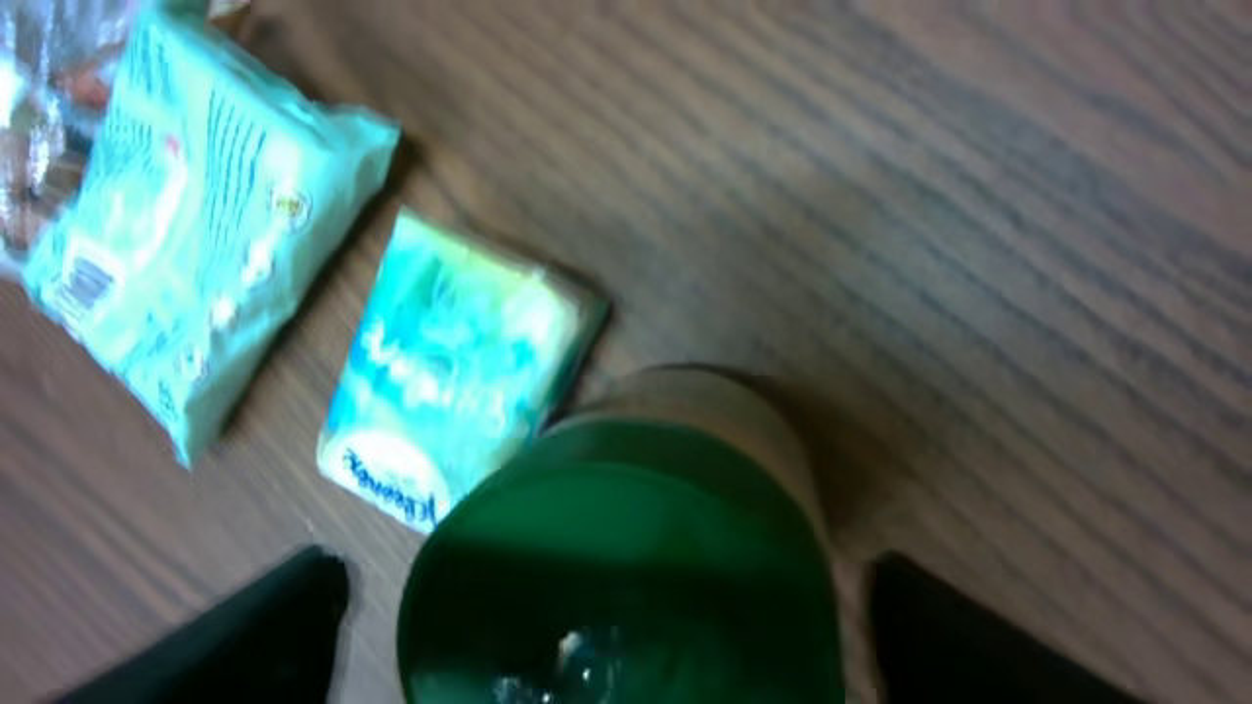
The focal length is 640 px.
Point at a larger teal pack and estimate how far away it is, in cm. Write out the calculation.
Pixel: (186, 216)
Edge pixels: (88, 165), (300, 302)
Span in the image = sqrt((300 - 88)^2 + (302 - 165)^2) = 252 px
Physical span: about 7.1 cm
Depth = focal length * physical span / span in the image = 640 * 7.1 / 252 = 18.0 cm
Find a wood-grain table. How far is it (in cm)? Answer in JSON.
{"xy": [1018, 233], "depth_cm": 14.4}
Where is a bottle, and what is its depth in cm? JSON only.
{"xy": [625, 528], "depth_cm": 8.5}
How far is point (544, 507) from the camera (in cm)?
8.6
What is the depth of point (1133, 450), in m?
0.143
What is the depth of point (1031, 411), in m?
0.147
